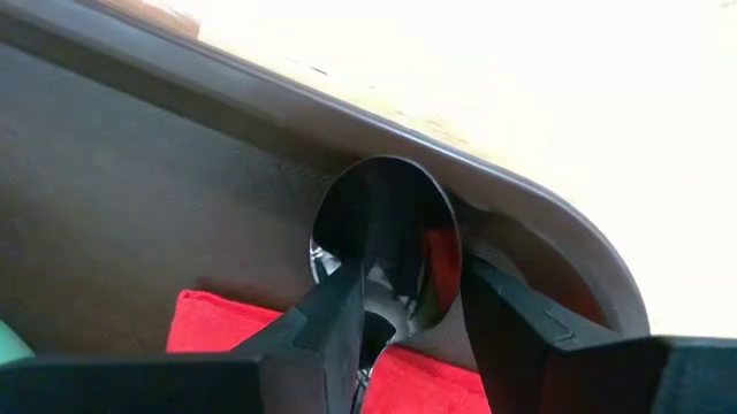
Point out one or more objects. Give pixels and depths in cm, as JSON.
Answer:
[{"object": "handle", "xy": [371, 301], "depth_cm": 10.2}, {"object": "shiny spoon", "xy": [386, 235], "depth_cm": 9.9}]

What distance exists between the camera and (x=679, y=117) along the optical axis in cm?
10.4

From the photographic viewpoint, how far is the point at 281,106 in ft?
0.334

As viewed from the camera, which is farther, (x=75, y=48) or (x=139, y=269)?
(x=139, y=269)

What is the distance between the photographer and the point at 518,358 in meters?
0.069

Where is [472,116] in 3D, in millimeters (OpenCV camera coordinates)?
(27, -27, 106)

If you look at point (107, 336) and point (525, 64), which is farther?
point (107, 336)

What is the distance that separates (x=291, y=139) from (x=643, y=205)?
10.6 centimetres

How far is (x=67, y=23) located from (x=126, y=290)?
81 mm

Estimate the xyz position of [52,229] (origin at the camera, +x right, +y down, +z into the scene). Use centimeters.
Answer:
(-10.4, 0.6, 11.8)

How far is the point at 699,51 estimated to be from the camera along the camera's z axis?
0.099m

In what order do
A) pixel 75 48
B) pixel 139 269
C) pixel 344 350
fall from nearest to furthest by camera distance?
pixel 344 350 < pixel 75 48 < pixel 139 269

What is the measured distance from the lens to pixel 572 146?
0.352ft

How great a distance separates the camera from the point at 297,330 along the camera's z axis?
2.50 inches

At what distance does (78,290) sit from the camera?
0.124 metres

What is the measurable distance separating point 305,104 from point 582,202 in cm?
8.6

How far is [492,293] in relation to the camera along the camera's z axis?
3.14 inches

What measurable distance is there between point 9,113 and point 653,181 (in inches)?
7.45
